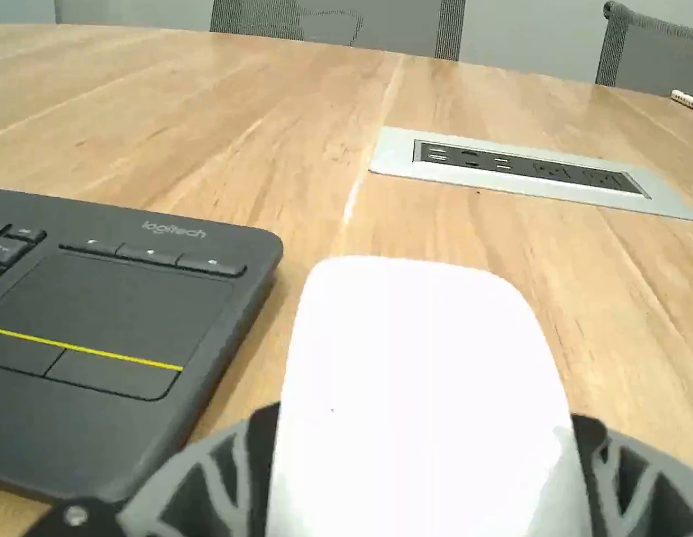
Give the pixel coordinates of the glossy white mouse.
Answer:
(420, 349)

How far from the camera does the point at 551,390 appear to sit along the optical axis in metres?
0.10

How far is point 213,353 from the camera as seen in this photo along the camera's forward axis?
7.06 inches

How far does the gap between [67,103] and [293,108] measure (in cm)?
19.3

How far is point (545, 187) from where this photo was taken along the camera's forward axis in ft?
1.26

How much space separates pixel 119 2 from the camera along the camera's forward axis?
8.654ft

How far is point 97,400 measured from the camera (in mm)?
159

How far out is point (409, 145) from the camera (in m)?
0.44

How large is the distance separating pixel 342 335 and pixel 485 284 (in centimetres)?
3.8

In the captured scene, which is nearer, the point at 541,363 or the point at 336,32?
the point at 541,363

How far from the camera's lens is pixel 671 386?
7.79 inches

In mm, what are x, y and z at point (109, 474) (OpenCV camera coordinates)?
(-61, 52, 140)

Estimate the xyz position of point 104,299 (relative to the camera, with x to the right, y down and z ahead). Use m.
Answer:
(-0.085, 0.010, 0.197)

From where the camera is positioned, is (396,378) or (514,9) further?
(514,9)

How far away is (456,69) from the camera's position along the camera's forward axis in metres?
0.82

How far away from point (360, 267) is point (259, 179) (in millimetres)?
234

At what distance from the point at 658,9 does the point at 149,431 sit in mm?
2643

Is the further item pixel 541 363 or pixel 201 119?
pixel 201 119
